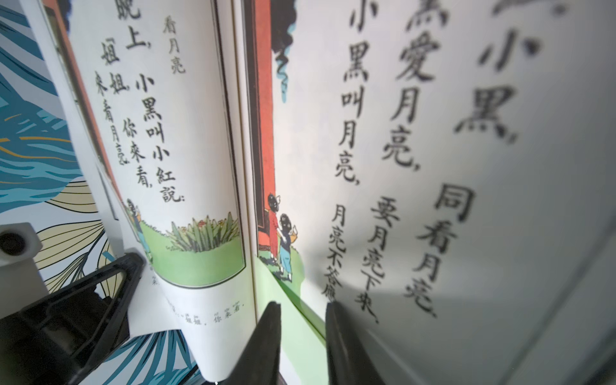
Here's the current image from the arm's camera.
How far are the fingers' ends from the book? 71 mm
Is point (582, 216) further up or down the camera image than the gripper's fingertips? Up
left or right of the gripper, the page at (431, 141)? Right
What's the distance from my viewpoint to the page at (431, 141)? 49 mm
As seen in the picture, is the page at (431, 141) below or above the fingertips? Above
